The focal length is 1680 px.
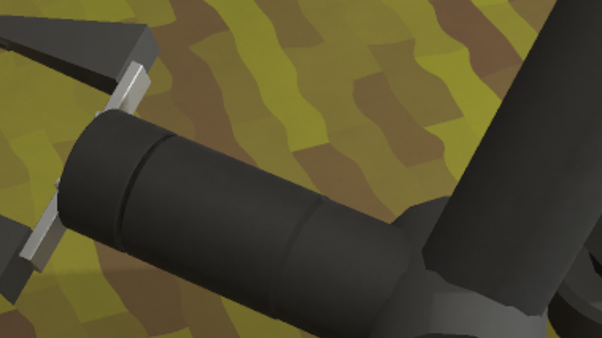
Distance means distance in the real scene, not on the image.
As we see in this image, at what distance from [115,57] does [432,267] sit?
183mm

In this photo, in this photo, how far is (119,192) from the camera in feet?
2.323

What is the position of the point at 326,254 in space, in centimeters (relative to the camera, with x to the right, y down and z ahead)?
(1.0, 3.5, 68.1)

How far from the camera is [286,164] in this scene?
90.1 cm

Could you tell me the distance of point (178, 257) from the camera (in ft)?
2.313

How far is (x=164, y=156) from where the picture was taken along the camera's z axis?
2.333ft

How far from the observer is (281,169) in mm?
898

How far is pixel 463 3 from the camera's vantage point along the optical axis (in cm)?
100.4

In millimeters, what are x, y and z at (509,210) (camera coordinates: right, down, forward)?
(80, 16, 641)

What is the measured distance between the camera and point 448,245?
25.92 inches

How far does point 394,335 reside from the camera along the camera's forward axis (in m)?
0.646

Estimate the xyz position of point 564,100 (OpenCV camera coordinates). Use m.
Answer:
(0.098, -0.025, 0.623)

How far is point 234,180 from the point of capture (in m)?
0.703
